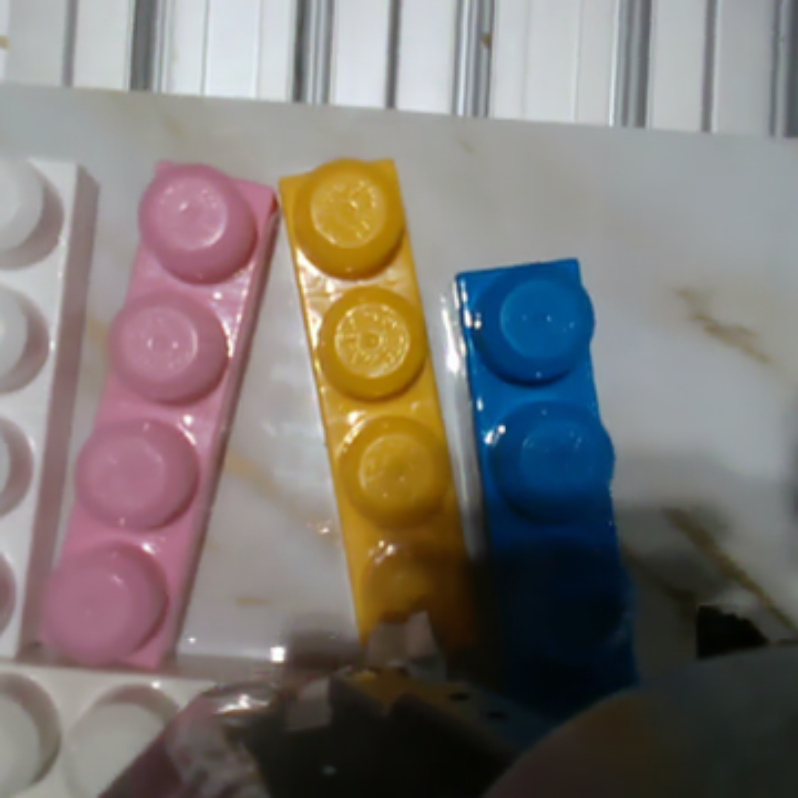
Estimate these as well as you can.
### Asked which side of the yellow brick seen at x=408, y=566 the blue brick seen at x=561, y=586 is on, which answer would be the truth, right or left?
Right.

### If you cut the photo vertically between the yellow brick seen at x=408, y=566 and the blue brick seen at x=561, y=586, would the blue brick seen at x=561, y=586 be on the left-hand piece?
No.

